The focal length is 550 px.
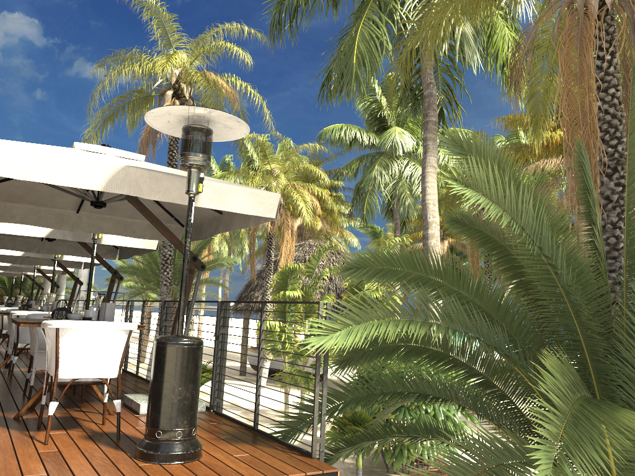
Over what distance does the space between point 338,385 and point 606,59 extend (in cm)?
505

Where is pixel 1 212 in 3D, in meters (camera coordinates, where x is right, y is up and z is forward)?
(-3.18, 0.15, 5.53)

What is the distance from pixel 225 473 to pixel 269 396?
16565mm

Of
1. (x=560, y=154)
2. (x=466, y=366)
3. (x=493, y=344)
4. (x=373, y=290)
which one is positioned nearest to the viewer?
(x=493, y=344)

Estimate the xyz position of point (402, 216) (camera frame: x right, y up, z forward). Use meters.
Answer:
(4.82, 0.62, 31.31)

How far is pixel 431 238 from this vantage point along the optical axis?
1156 cm

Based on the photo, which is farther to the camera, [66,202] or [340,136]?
[340,136]

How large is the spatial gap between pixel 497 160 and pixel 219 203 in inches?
92.1

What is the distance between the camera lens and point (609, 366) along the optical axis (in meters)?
3.84

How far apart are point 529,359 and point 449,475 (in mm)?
1802

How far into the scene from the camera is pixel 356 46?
38.7 feet

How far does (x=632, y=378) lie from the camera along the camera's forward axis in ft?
12.2

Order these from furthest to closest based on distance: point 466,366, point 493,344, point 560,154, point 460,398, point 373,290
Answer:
point 560,154 → point 373,290 → point 466,366 → point 460,398 → point 493,344

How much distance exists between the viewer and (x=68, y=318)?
441cm

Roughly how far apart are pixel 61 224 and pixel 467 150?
419 centimetres

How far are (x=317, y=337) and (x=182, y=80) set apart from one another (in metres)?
17.4

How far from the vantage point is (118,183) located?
3.84 metres

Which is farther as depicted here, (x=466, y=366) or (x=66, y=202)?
(x=66, y=202)

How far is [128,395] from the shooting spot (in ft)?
16.5

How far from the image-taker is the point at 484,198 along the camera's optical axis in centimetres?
351

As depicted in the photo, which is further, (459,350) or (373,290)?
(373,290)

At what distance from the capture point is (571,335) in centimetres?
436

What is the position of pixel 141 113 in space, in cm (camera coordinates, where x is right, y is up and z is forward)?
(-687, 443, 2140)
